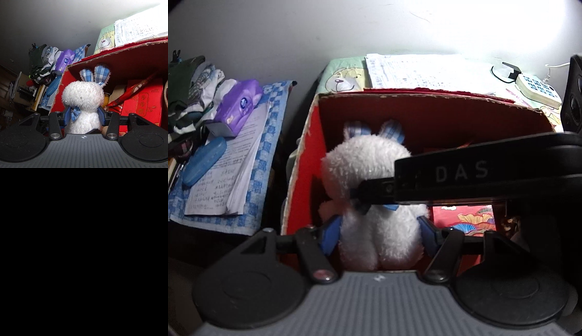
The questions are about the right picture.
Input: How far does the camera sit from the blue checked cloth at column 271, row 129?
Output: The depth is 34.6 centimeters.
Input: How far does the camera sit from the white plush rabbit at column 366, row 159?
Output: The depth is 13.8 centimeters.
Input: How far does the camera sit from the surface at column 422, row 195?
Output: The depth is 7.5 centimeters.
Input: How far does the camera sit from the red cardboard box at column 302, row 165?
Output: The depth is 14.2 centimeters.
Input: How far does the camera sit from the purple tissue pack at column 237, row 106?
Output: The depth is 32.4 centimeters.
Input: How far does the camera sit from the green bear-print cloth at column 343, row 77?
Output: The depth is 41.3 centimeters.
